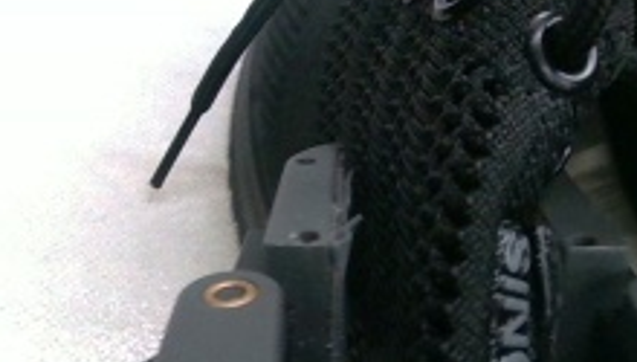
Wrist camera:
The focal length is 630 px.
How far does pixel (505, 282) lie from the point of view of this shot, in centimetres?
8.7 centimetres.

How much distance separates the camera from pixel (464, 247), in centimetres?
8.8 centimetres.

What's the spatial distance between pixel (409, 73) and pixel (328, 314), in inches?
1.8 inches.

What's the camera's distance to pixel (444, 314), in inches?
3.4 inches.

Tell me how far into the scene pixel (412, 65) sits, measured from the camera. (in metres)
0.107 metres.

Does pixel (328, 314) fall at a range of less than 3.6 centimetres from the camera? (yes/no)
No.

